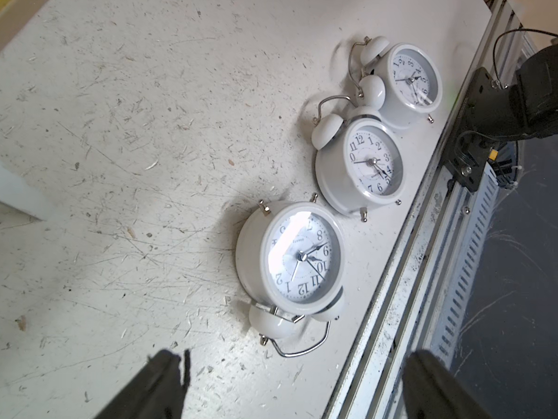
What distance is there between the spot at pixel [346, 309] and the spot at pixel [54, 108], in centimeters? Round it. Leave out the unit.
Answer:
28
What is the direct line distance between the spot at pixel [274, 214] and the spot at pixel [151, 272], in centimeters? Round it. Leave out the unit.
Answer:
10
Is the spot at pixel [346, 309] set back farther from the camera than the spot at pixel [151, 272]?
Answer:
Yes.
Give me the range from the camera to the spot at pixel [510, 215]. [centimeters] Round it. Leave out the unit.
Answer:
45
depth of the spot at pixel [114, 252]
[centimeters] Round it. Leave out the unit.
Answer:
23
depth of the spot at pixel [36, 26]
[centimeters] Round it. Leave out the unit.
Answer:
22
